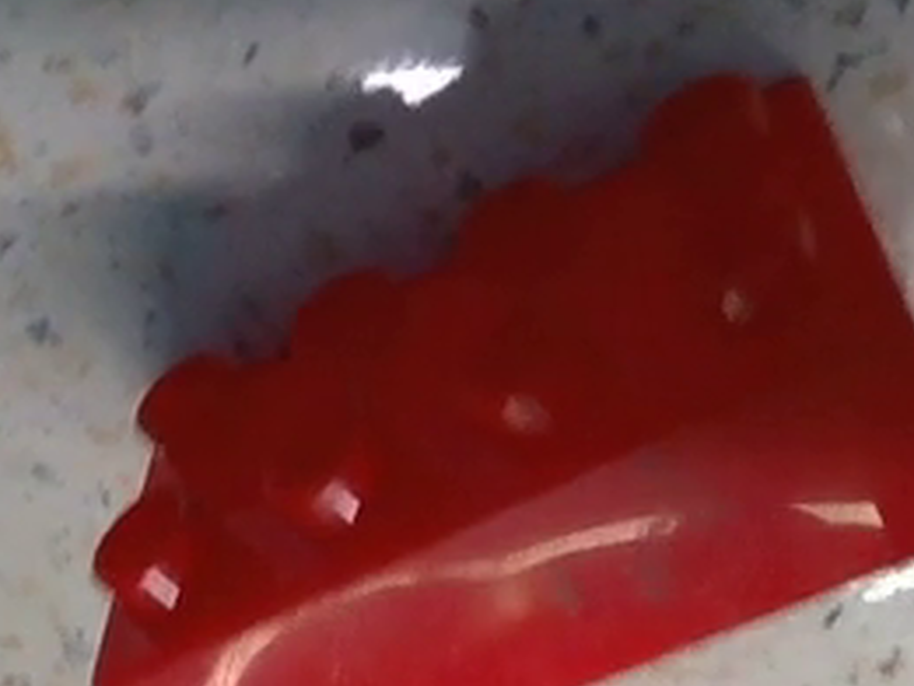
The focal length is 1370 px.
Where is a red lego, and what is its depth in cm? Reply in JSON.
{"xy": [656, 414], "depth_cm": 8.4}
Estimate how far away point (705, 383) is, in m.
0.083
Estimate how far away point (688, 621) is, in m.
0.092
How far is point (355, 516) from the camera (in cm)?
9.2
